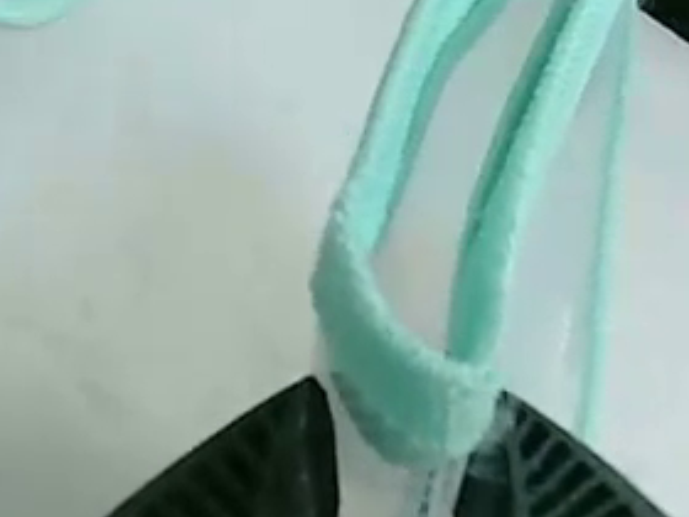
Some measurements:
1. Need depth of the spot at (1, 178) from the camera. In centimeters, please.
approximately 33.3 centimeters
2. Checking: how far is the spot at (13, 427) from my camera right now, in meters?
approximately 0.293 meters
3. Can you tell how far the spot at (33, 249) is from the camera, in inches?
approximately 12.7 inches
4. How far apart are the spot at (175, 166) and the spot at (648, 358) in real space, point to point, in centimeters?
approximately 16.0 centimeters
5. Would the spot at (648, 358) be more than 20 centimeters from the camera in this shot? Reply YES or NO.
YES
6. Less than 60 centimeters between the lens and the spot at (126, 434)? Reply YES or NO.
YES
